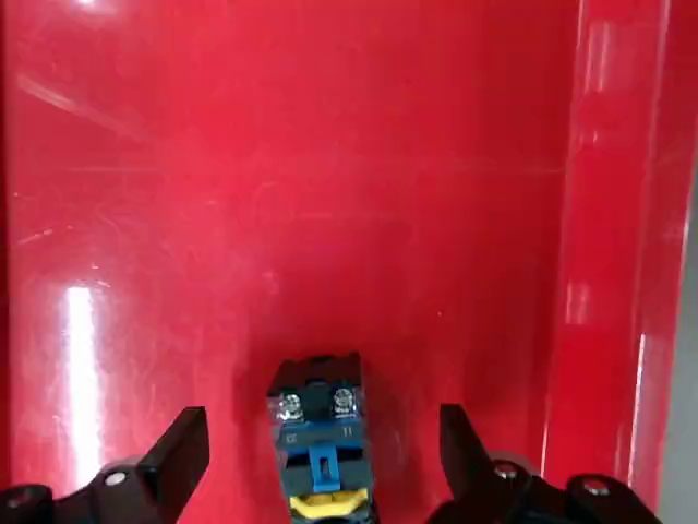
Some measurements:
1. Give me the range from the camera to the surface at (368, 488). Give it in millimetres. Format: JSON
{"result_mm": 132}
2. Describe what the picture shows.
A small dark electrical-looking part with blue and yellow pieces and two metal screws sits in a shiny red tray, with black gripper fingers on either side of it.
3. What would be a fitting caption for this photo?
A gripper's view of a small component in a red tray.
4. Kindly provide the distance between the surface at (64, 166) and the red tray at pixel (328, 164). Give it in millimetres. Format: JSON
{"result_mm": 98}
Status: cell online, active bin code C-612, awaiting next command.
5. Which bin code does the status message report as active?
Bin code C-612
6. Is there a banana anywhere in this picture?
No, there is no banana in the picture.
